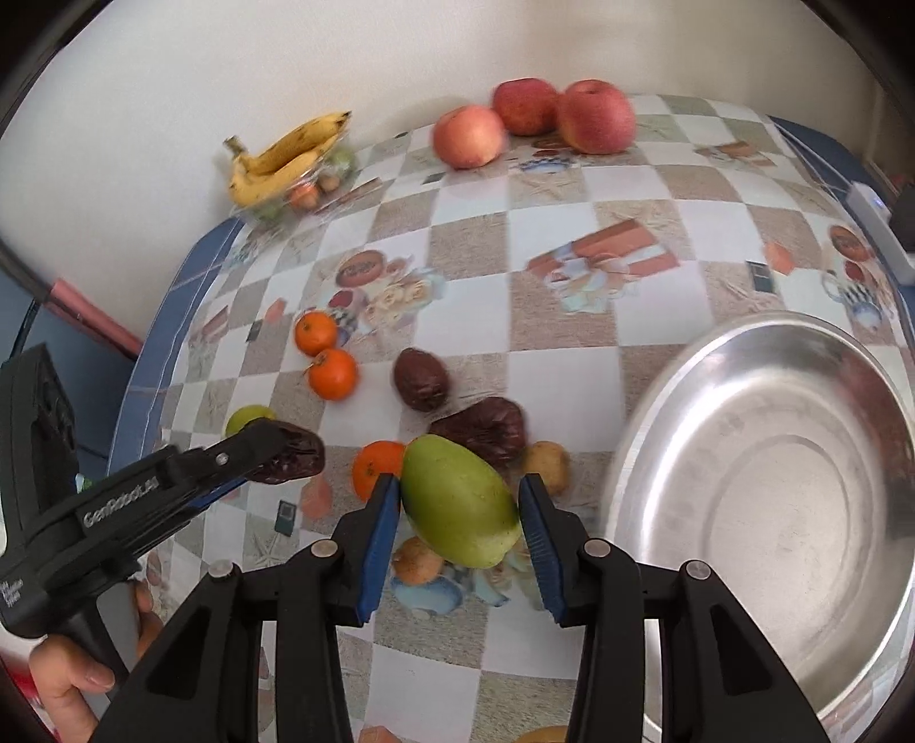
**Question:** Were the two exactly the same model, which would appear bigger in this gripper's view, the round green fruit at pixel column 458, row 504 or the orange at pixel column 379, row 458?
**Answer:** the round green fruit

**Question:** Is the sign of range_to(the orange at pixel column 379, row 458) minus range_to(the round green fruit at pixel column 458, row 504) negative or positive?
**Answer:** positive

